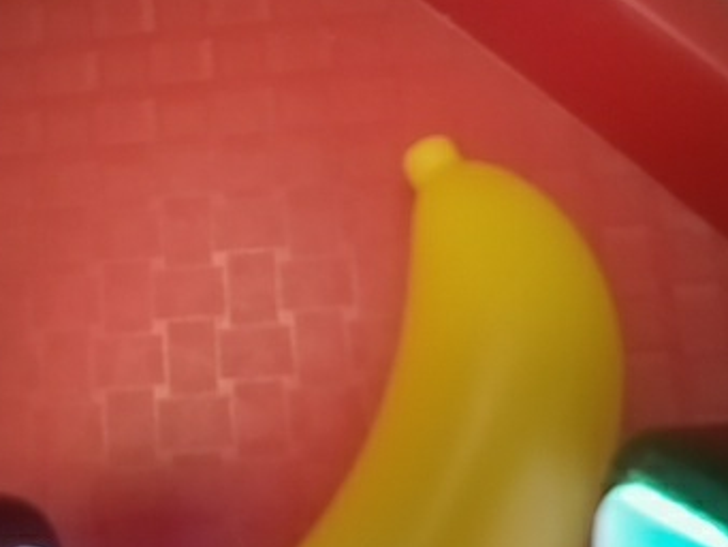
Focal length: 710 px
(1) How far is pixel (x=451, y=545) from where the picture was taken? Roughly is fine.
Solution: The camera sees pixel (x=451, y=545) at a depth of 6cm.
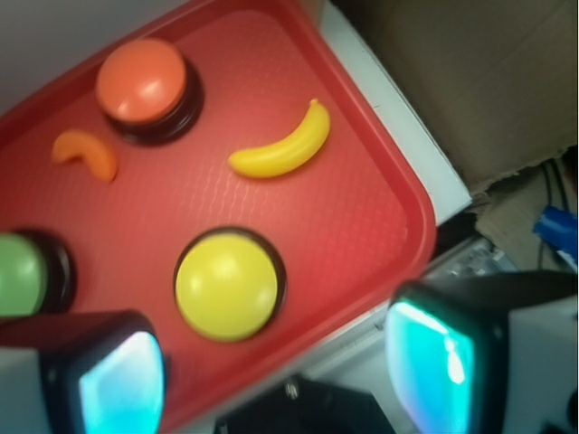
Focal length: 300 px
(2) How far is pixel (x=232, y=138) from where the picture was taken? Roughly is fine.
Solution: The camera sees pixel (x=232, y=138) at a depth of 25cm.
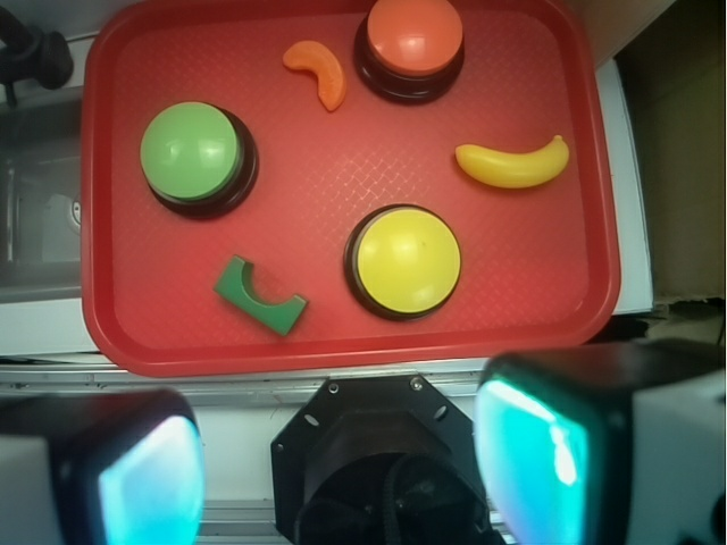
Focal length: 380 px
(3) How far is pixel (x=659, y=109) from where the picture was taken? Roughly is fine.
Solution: The camera sees pixel (x=659, y=109) at a depth of 28cm.
